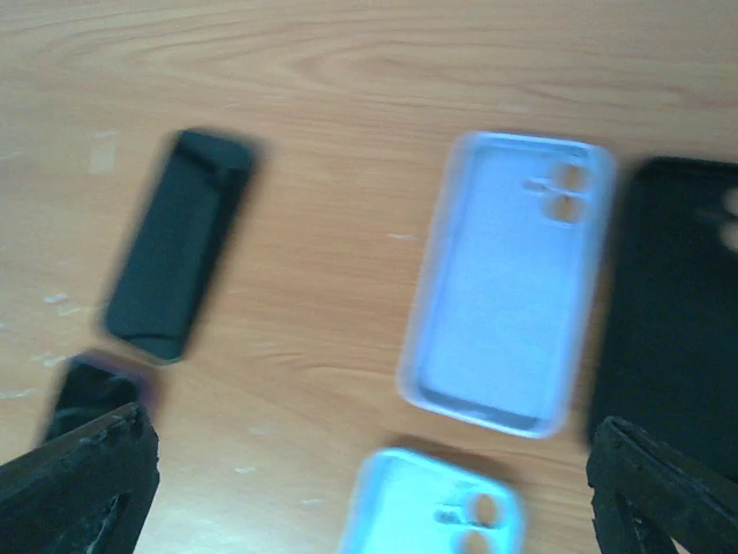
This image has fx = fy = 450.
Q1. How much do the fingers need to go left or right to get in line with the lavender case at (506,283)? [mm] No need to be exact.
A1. 68 mm to the right, roughly.

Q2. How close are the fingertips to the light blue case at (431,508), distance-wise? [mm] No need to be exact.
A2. About 156 mm from the light blue case at (431,508).

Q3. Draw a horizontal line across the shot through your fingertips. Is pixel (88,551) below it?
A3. Yes.

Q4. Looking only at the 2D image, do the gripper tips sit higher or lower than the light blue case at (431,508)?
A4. The gripper tips are higher in the 2D image.

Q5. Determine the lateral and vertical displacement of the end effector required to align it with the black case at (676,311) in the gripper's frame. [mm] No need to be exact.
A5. The sideways and vertical offset from the gripper's axis to the black case at (676,311) is 142 mm to the right and 40 mm down.

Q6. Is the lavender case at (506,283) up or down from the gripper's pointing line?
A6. For pointing at the lavender case at (506,283), the required vertical shift in the gripper's own frame is down.

